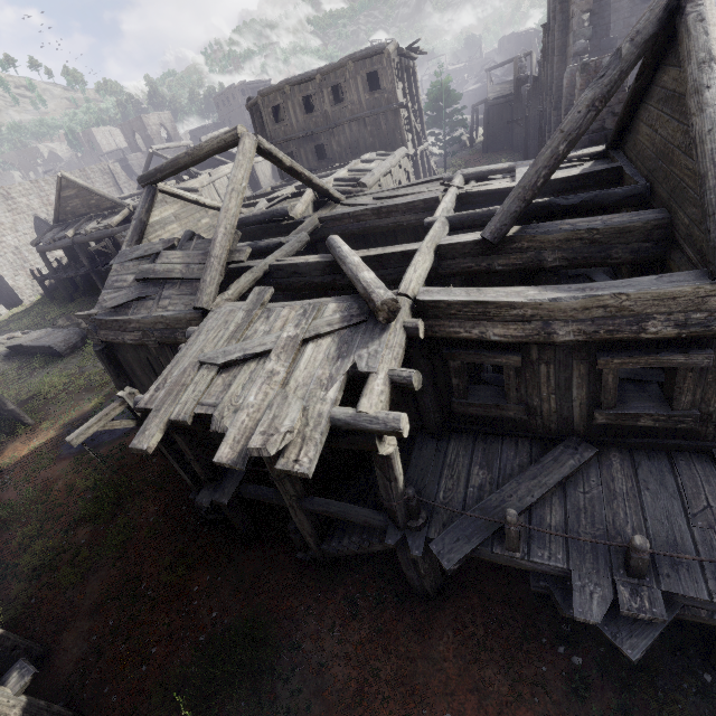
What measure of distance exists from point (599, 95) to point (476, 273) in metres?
3.59

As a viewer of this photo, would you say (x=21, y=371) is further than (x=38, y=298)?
No

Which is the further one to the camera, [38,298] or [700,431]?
[38,298]

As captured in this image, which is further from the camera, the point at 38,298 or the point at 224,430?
the point at 38,298

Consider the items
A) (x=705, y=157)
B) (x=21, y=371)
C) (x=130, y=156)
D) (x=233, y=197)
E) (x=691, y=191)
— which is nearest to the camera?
(x=705, y=157)

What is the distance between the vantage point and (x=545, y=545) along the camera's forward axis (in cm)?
548

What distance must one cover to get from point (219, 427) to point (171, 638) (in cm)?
628

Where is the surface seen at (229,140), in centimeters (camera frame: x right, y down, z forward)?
(-351, -596, 980)

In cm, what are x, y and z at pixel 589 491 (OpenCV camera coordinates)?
(380, 220, 589)

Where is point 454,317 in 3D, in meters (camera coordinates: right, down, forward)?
(1.65, -0.70, 6.10)

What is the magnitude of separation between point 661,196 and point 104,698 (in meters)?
15.0

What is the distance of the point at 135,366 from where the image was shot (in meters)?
10.8

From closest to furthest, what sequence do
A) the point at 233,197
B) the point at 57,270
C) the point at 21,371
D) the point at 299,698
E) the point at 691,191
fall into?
1. the point at 691,191
2. the point at 299,698
3. the point at 233,197
4. the point at 21,371
5. the point at 57,270

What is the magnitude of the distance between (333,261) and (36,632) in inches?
469

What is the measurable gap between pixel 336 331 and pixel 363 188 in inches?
415

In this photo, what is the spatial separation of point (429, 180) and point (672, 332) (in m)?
10.4

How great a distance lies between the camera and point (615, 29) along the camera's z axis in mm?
23422

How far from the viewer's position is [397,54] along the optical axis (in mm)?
21797

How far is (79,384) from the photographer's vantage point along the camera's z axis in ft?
60.2

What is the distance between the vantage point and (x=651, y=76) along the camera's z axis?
746 cm

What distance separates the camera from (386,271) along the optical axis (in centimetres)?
868

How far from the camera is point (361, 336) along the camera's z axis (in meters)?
5.89

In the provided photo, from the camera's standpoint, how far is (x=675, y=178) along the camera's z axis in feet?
20.2
